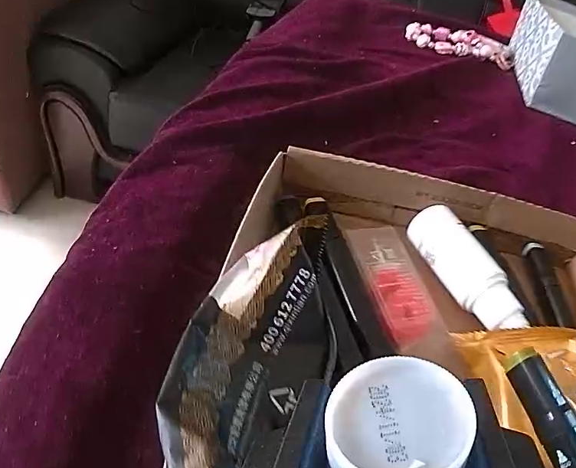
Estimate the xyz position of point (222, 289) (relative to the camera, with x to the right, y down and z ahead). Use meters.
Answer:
(-0.023, 0.019, 0.165)

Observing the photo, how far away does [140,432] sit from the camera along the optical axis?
0.17 metres

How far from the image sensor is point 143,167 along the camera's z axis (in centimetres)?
28.5

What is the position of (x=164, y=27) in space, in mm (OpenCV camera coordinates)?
(-356, -554, 1164)

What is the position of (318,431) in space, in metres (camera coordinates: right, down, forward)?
(0.005, 0.041, 0.093)

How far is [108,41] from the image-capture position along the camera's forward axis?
1.03 meters

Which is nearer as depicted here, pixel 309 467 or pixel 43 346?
pixel 309 467

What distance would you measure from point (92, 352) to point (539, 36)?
0.50 metres

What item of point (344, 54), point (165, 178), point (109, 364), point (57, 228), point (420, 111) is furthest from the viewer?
point (57, 228)

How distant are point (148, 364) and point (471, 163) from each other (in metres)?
0.27

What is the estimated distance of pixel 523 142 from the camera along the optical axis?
371 millimetres

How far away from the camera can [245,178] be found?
0.29 m

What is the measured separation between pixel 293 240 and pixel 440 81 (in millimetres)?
327

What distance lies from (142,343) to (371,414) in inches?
5.49

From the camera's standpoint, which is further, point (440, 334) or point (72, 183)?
point (72, 183)

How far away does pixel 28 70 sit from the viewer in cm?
106.3

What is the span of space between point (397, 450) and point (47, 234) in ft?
4.43

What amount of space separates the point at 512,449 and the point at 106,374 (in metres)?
0.17

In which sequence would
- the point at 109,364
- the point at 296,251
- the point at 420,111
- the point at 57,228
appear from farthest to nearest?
the point at 57,228, the point at 420,111, the point at 109,364, the point at 296,251

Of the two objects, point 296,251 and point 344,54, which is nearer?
point 296,251

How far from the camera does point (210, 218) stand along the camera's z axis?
260 mm

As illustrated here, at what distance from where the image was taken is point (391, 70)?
427 mm

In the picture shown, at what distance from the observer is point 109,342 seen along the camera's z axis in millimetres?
198
